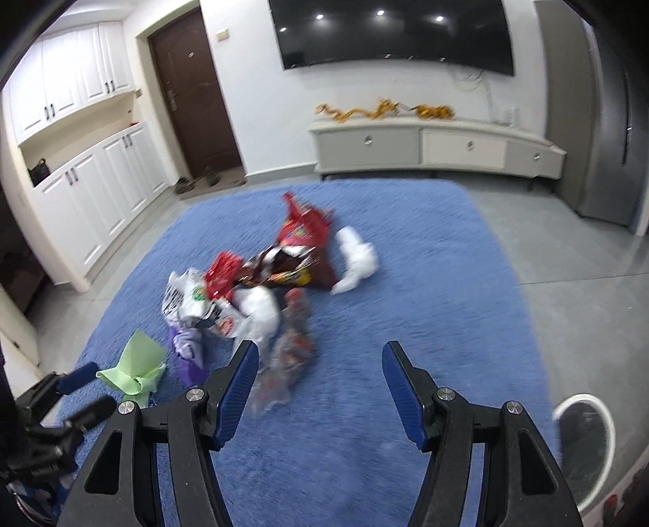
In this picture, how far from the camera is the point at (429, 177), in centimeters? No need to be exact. 146
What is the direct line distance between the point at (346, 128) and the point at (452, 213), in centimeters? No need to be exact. 119
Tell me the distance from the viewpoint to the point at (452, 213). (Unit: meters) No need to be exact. 0.31
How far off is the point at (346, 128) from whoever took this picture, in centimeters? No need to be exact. 121
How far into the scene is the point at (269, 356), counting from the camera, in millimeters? 189
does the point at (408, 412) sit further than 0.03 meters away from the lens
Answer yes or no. Yes.
